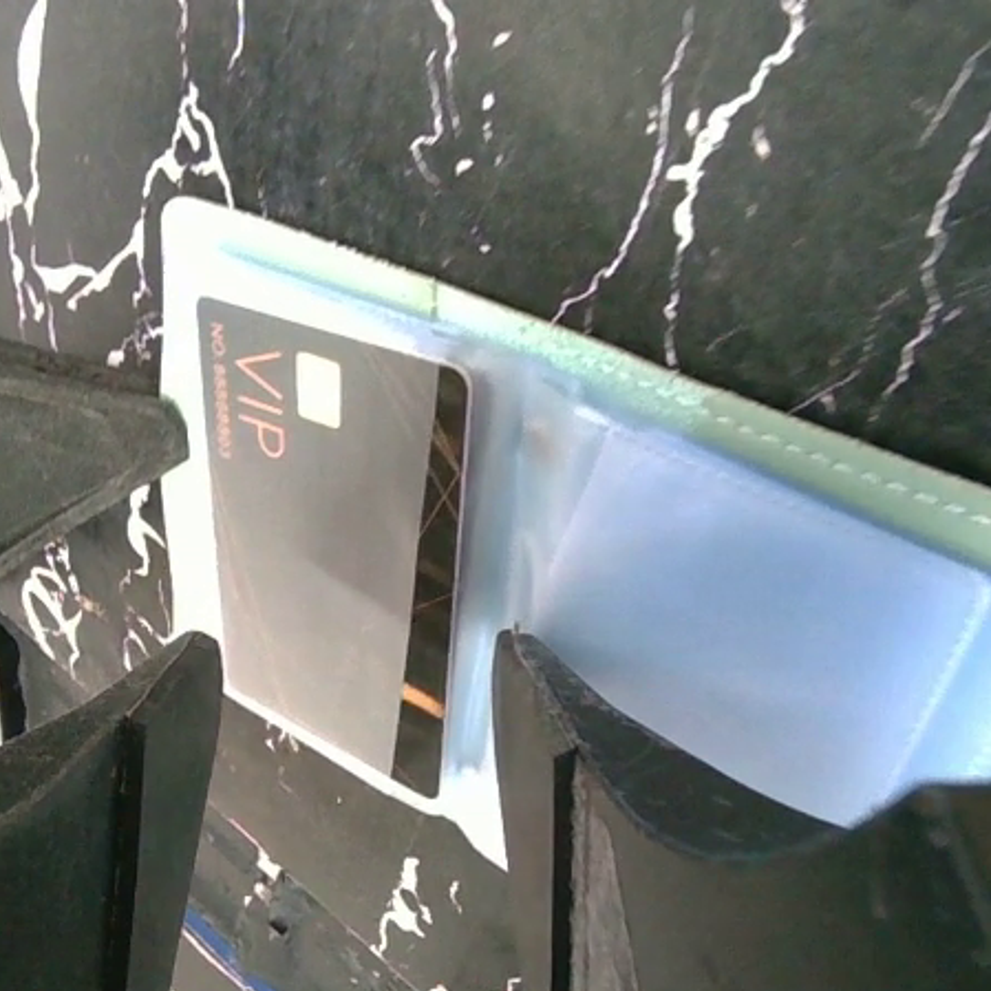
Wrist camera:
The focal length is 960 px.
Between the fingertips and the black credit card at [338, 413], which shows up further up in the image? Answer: The black credit card at [338, 413].
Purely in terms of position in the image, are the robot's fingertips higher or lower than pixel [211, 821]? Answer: Higher.
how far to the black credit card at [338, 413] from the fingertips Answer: Around 37 mm.
